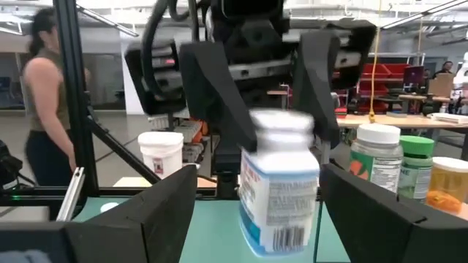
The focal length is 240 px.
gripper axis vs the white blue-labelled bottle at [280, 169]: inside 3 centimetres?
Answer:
Yes
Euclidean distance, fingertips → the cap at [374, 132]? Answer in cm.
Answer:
26 centimetres
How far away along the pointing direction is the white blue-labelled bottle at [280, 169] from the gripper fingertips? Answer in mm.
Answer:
13 millimetres
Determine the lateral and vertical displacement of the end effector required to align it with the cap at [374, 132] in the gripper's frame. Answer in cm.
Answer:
Right: 17 centimetres, down: 5 centimetres
